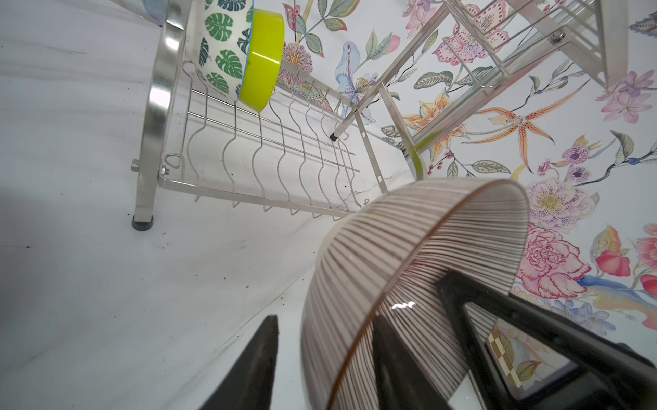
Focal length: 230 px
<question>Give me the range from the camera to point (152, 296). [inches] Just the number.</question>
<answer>8.0</answer>
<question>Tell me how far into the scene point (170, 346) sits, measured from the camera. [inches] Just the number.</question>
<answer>7.7</answer>
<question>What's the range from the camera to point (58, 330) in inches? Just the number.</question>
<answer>6.4</answer>
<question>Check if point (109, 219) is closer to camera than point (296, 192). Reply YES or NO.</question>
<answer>YES</answer>
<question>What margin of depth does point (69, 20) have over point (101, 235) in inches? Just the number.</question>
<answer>3.1</answer>
